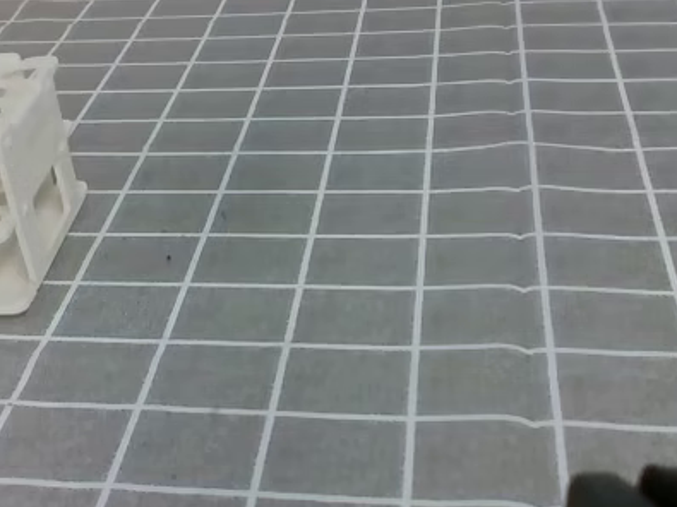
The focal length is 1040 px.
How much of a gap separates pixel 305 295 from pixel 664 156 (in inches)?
7.18

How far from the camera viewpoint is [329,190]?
0.468m

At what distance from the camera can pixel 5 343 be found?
382 millimetres

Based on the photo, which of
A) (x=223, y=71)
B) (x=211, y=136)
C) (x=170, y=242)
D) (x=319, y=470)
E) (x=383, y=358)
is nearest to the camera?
(x=319, y=470)

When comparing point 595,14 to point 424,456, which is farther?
point 595,14

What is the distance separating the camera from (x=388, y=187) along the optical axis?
0.468 m

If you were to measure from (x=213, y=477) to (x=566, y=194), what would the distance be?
0.702 feet

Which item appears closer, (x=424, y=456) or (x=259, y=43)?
(x=424, y=456)

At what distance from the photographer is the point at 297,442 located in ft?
1.091

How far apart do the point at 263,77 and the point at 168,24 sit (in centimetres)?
10.7

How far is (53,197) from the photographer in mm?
433

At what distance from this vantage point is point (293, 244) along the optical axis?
432 millimetres

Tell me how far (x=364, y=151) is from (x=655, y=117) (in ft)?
0.449

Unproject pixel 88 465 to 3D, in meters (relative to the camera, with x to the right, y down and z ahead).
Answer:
(-0.080, 0.068, 0.326)

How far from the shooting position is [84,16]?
26.35 inches

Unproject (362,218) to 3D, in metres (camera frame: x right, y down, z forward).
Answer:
(0.010, -0.015, 0.447)

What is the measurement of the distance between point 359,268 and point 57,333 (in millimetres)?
120

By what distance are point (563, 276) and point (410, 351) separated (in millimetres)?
74

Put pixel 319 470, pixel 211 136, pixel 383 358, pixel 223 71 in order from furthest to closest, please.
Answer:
pixel 223 71 > pixel 211 136 > pixel 383 358 > pixel 319 470

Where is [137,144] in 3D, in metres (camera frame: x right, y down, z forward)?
(-0.099, -0.054, 0.514)

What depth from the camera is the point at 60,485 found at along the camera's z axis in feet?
1.047

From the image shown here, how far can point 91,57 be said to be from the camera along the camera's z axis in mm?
611
